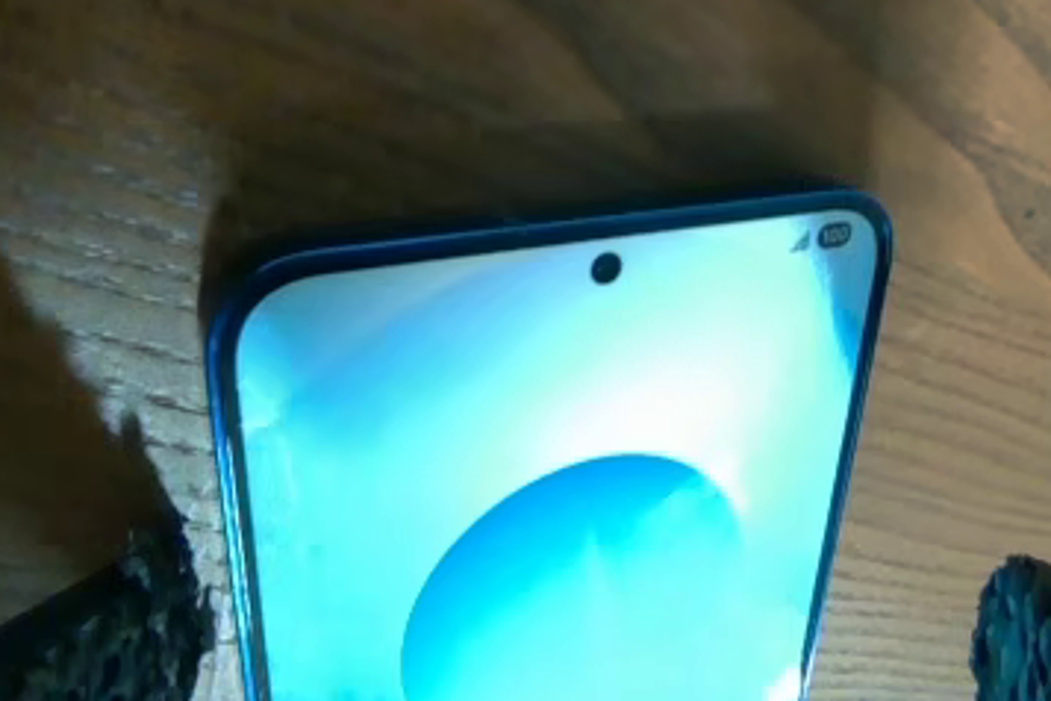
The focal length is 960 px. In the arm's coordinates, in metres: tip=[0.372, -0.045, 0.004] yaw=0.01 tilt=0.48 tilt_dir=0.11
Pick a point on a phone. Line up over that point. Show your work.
Phone: pixel (537, 407)
Going straight down, the gripper lands at: (524, 547)
Error right in the picture ≈ 0.001 m
Error up in the picture ≈ 0.018 m
Picture right, in the arm's axes = (cos(yaw), sin(yaw)) = (cos(0.01), sin(0.01)) = (1.000, 0.010)
Picture up, in the arm's axes = (-sin(yaw), cos(yaw)) = (-0.010, 1.000)
Move = error right * picture right + error up * picture up = 0.001 * (1.000, 0.010) + 0.018 * (-0.010, 1.000) = (0.001, 0.018) m
Goal = tip + move = (0.372, -0.045) + (0.001, 0.018) = (0.373, -0.027) m
Length of the move = sqrt(0.001^2 + 0.018^2) = 0.018 m
Already lined up (within 0.02 m)? 0.018 < 0.02, so yes
